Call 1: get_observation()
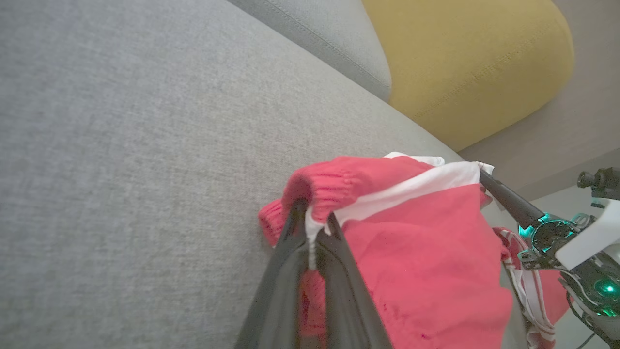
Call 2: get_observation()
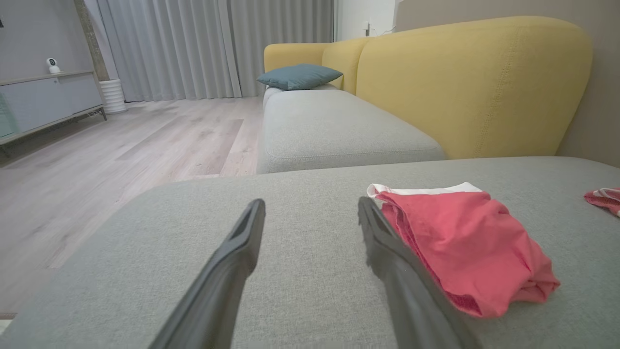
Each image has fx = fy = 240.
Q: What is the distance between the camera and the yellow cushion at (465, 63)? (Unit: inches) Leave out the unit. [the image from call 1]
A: 20.0
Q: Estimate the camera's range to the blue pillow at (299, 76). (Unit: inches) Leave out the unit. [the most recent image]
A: 63.5
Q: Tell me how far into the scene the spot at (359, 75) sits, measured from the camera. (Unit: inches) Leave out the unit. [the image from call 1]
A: 20.2
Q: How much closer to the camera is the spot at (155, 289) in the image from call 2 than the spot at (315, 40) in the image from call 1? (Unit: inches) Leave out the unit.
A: 7.3
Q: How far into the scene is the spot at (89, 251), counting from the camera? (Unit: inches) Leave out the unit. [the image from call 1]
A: 3.1
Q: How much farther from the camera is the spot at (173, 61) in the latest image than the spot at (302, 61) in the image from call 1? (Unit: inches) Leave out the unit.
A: 115.7
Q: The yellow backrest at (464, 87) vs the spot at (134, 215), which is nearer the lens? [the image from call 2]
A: spot at (134, 215)
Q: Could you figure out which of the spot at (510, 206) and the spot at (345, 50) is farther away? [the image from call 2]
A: spot at (345, 50)
